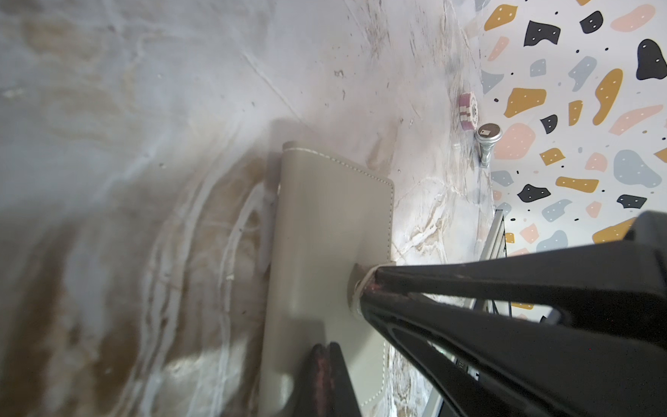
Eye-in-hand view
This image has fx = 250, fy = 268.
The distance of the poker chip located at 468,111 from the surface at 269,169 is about 26.7 centimeters.
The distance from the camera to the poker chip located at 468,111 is 28.3 centimeters.
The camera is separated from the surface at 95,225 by 5.9 centimeters.
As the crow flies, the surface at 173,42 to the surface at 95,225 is 5.1 centimeters.
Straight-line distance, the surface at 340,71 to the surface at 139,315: 12.4 centimeters.
